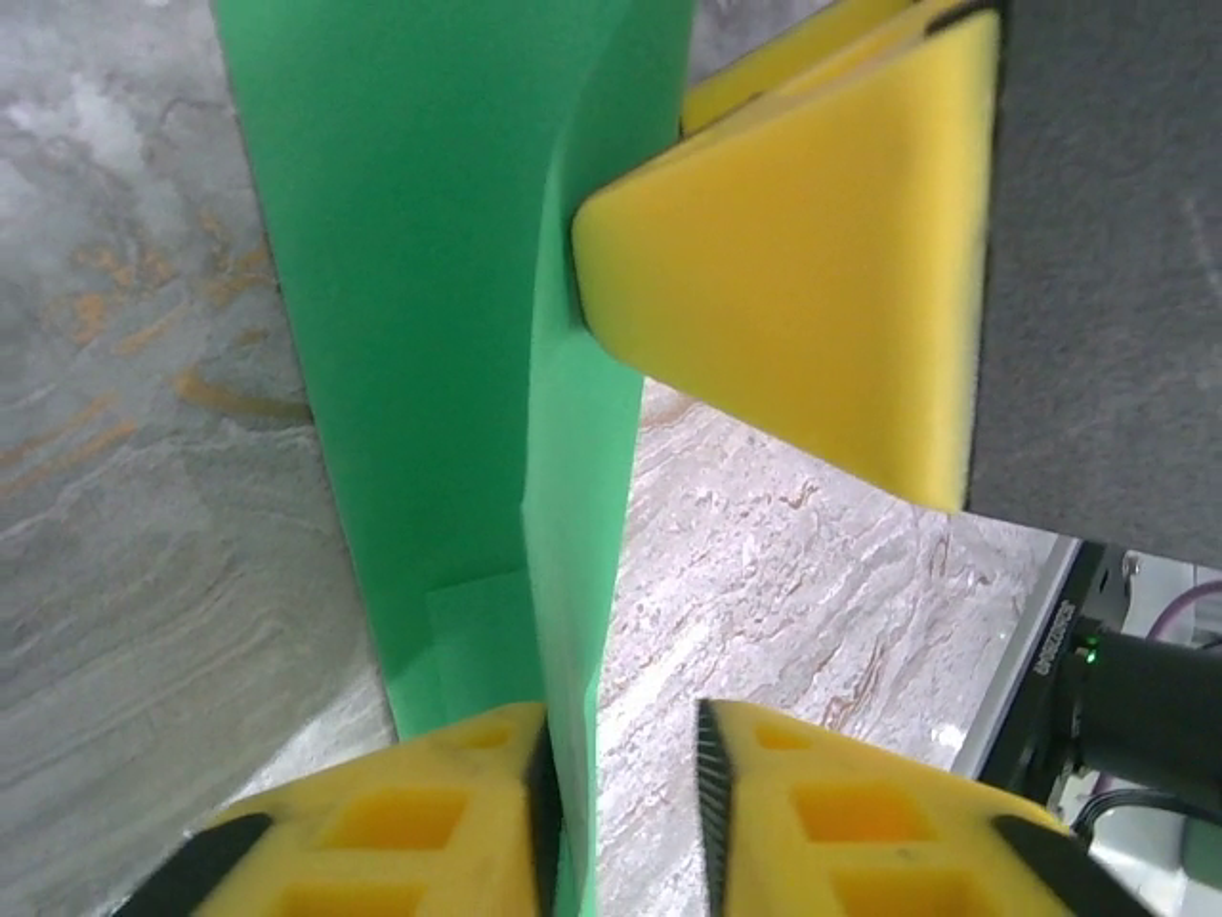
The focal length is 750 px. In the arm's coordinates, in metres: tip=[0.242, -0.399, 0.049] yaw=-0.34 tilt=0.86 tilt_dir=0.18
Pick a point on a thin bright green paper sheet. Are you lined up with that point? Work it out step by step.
Thin bright green paper sheet: at (430, 138)
Going straight down, the gripper lands at: (476, 675)
Offset right in the picture ≈ -0.008 m
Offset up in the picture ≈ 0.080 m
Picture right, in the arm's axes = (cos(yaw), sin(yaw)) = (cos(-0.34), sin(-0.34)) = (0.943, -0.333)
Picture up, in the arm's axes = (-sin(yaw), cos(yaw)) = (0.333, 0.943)
Move = offset right × picture right + offset up × picture up = -0.008 × (0.943, -0.333) + 0.080 × (0.333, 0.943) = (0.019, 0.078) m
New position = tip + move = (0.242, -0.399) + (0.019, 0.078) = (0.261, -0.321) m
Length of the move = √(0.019² + 0.078²) = 0.080 m
Lined up (within 0.02 m)? 0.080 ≥ 0.02, so no
